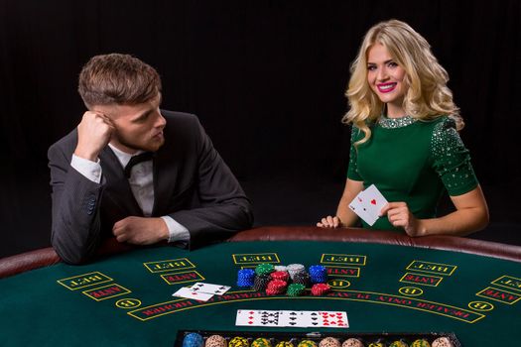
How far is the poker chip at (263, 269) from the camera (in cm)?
187.5
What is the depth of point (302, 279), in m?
1.823
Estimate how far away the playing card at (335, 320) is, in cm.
158.4
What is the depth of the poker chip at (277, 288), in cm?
177.1
